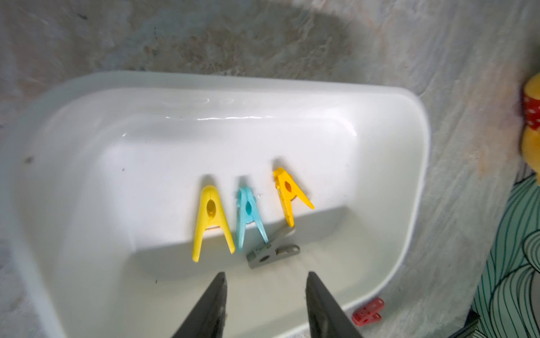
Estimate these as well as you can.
Operator: If someone meant to list the red clothespin at <368, 311> and the grey clothespin at <272, 251> from left to right but mistakenly went right to left, which would they name first, the red clothespin at <368, 311> or the grey clothespin at <272, 251>?
Robot: the red clothespin
Operator: If a person looks straight into the lens, is the red clothespin at <368, 311> on their right side relative to the grey clothespin at <272, 251>?
Robot: no
